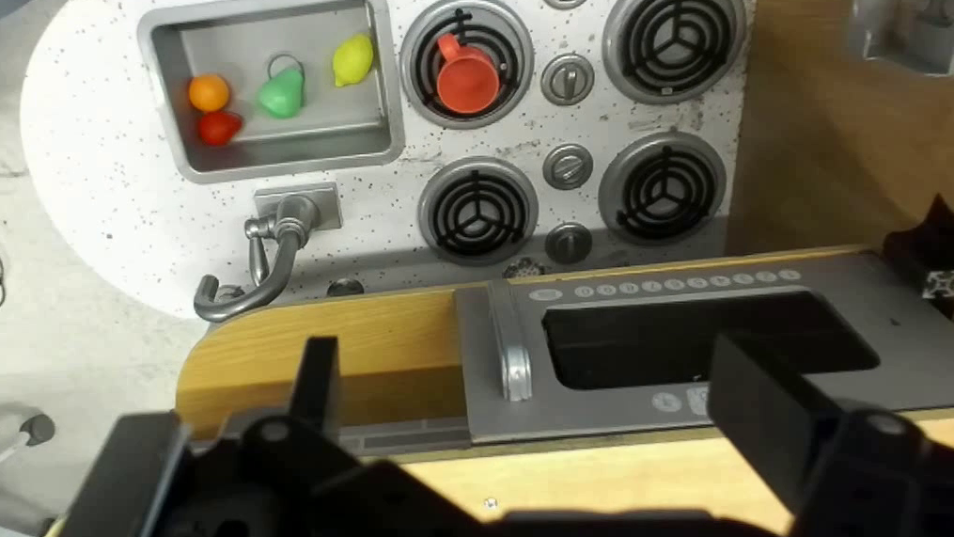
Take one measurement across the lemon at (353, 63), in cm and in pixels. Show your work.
Physical span ≈ 4.6 cm
Edge pixels: (350, 38), (357, 83)
Apparent span = √((357 − 350)² + (83 − 38)²) = 46 px
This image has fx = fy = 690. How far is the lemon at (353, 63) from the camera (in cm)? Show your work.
Distance from the camera = focal length × physical span / apparent span = 690 × 4.6 / 46 = 69.0 cm
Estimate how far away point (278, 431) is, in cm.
11.3
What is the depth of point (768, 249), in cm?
68.1
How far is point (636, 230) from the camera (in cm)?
76.3
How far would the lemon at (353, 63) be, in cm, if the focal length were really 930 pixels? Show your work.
Distance from the camera = focal length × physical span / apparent span = 930 × 4.6 / 46 = 93.0 cm
